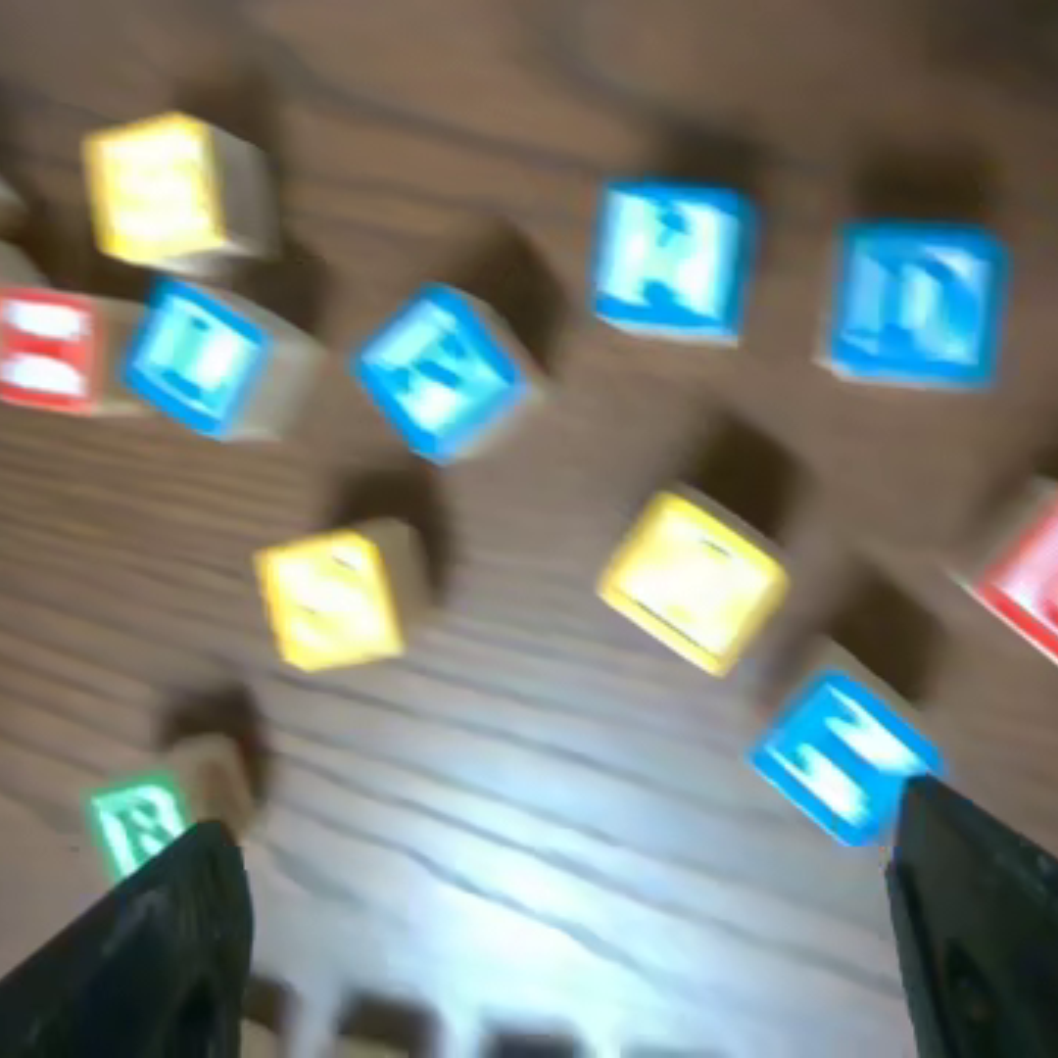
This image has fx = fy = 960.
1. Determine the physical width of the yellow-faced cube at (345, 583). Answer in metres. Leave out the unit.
0.039
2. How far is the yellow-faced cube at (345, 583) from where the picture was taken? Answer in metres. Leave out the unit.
0.233
